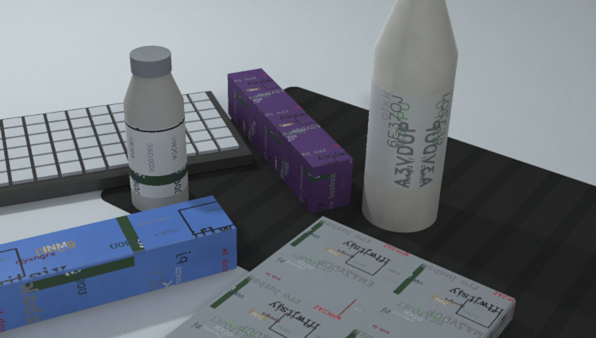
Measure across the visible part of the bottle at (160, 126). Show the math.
Actual size ≈ 4.5 cm
Edges: (125, 130), (184, 125)
Size in the image = √((184 - 125)² + (130 - 125)²) = 59 px
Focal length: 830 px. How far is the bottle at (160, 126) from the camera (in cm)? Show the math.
Distance = focal length × actual size / size in the image = 830 × 4.5 / 59 = 63.3 cm
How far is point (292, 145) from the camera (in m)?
0.67
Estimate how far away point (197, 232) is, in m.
0.57
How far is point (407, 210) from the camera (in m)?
0.63
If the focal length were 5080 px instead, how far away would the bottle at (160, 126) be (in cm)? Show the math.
Distance = focal length × actual size / size in the image = 5080 × 4.5 / 59 = 387.5 cm
